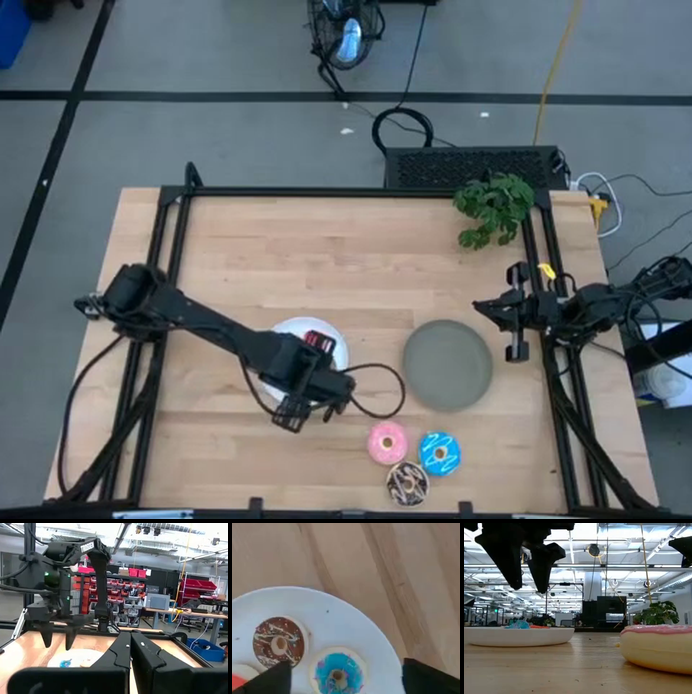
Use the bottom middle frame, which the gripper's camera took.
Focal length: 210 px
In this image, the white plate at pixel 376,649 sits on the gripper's right.
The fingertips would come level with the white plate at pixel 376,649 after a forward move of 6 centimeters.
